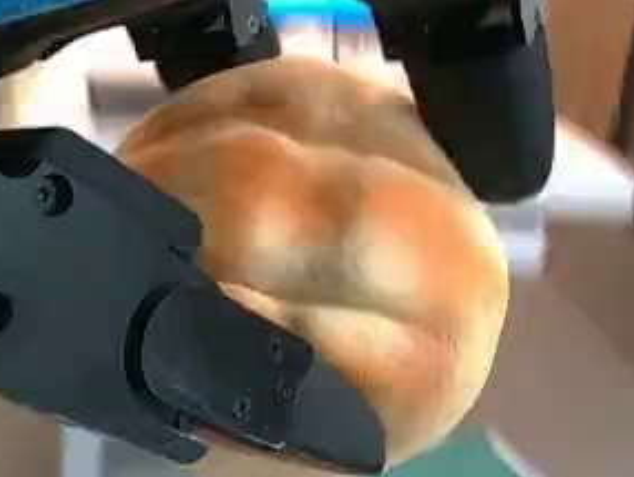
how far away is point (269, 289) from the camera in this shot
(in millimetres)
135 mm
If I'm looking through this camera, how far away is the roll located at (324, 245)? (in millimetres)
137 mm
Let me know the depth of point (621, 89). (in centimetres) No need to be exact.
329 cm
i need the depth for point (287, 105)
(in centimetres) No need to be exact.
15 cm
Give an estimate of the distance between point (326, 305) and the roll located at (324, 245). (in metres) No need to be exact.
0.01 m
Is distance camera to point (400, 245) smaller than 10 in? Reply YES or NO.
YES
